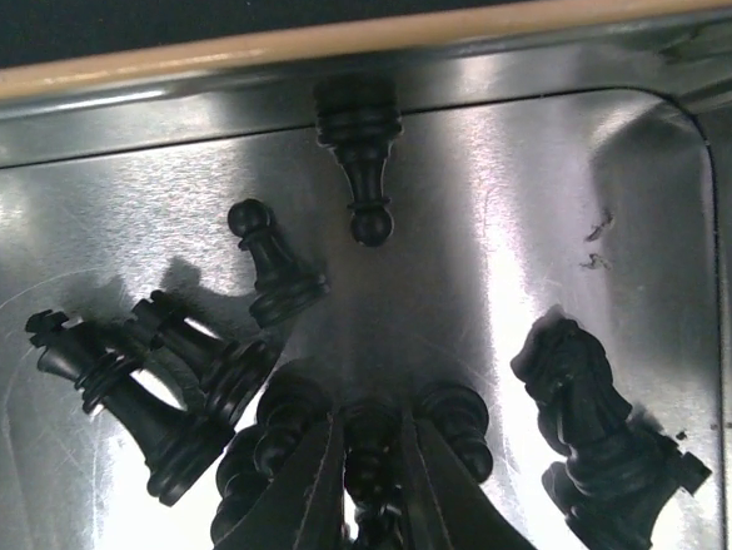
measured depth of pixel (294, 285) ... 0.09 meters
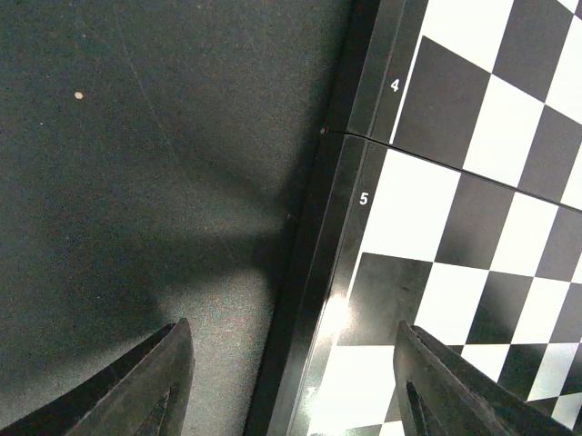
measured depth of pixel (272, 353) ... 0.12 meters
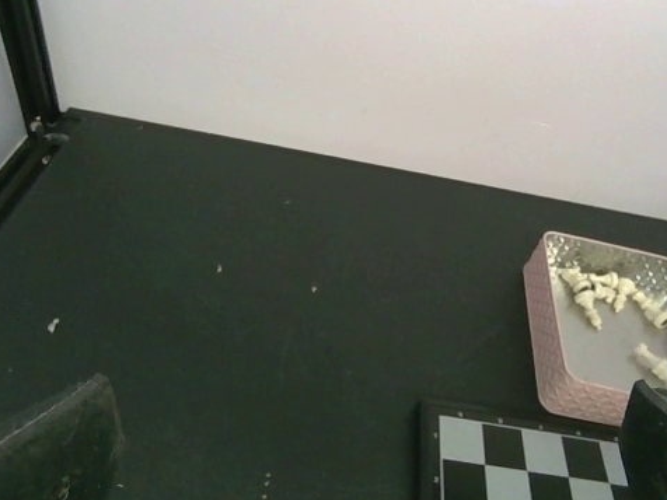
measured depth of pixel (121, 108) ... 0.64 meters
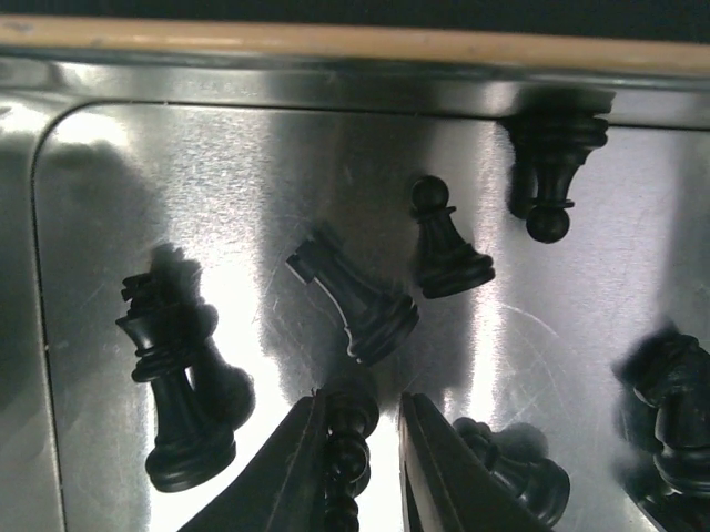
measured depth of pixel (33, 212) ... 0.10 meters
